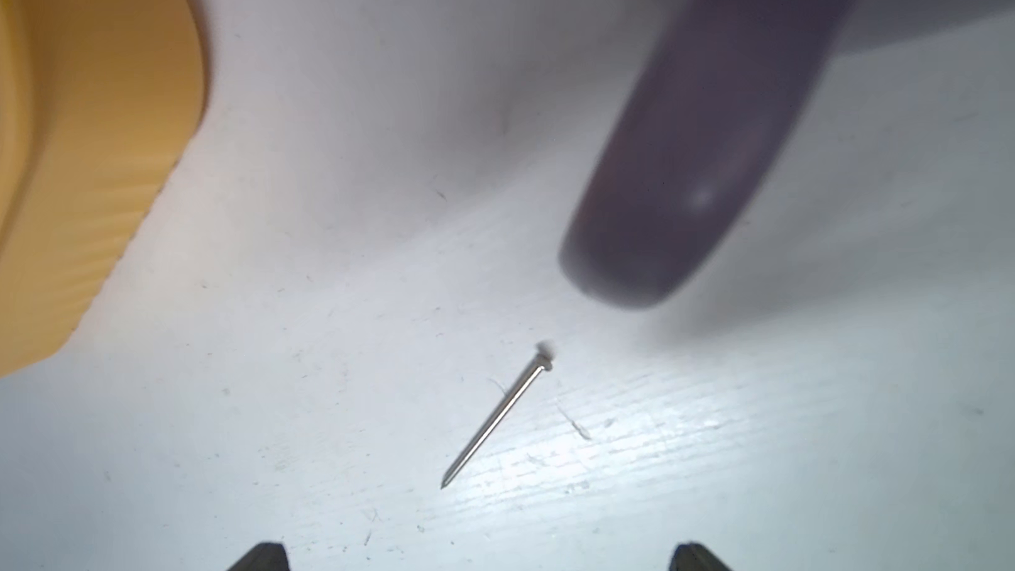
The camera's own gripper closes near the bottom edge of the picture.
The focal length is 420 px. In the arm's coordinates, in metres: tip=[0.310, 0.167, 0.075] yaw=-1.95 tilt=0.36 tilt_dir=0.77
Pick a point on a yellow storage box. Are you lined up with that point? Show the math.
Yellow storage box: at (38, 66)
Going straight down, the gripper lands at: (539, 410)
Gap right in the image ≈ -0.113 m
Gap up in the image ≈ 0.099 m
Image right, in the arm's axes = (cos(yaw), sin(yaw)) = (cos(-1.95), sin(-1.95)) = (-0.370, -0.929)
Image up, in the arm's axes = (-sin(yaw), cos(yaw)) = (0.929, -0.370)
Move = gap right × image right + gap up × image up = -0.113 × (-0.370, -0.929) + 0.099 × (0.929, -0.370) = (0.134, 0.068) m
Target = tip + move = (0.310, 0.167) + (0.134, 0.068) = (0.444, 0.235) m
Distance to move = √(0.134² + 0.068²) = 0.150 m
Lined up (within 0.02 m)? 0.150 ≥ 0.02, so no
